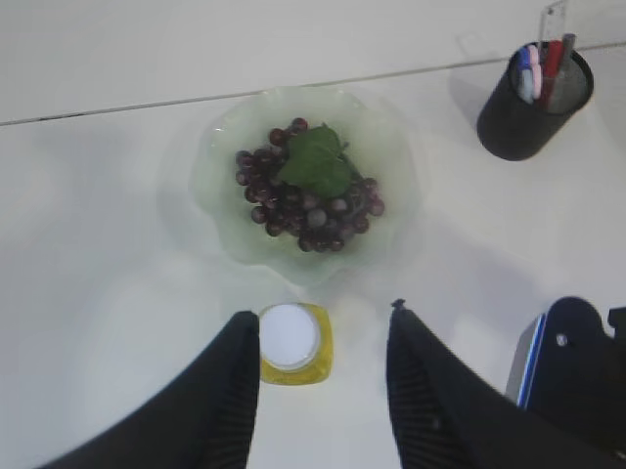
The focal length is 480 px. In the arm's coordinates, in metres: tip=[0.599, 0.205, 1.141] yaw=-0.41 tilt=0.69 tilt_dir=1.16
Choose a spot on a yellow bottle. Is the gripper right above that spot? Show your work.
Yellow bottle: at (296, 332)
Spot straight below the gripper: (315, 368)
Error right in the picture ≈ -0.012 m
Error up in the picture ≈ 0.020 m
Picture right, in the arm's axes = (cos(yaw), sin(yaw)) = (cos(-0.41), sin(-0.41)) = (0.917, -0.399)
Picture up, in the arm's axes = (-sin(yaw), cos(yaw)) = (0.399, 0.917)
Move = error right × picture right + error up × picture up = -0.012 × (0.917, -0.399) + 0.020 × (0.399, 0.917) = (-0.003, 0.023) m
New position = tip + move = (0.599, 0.205) + (-0.003, 0.023) = (0.596, 0.228) m
Distance to move = √((-0.003)² + 0.023²) = 0.023 m
Lined up (within 0.02 m)? 0.023 ≥ 0.02, so no
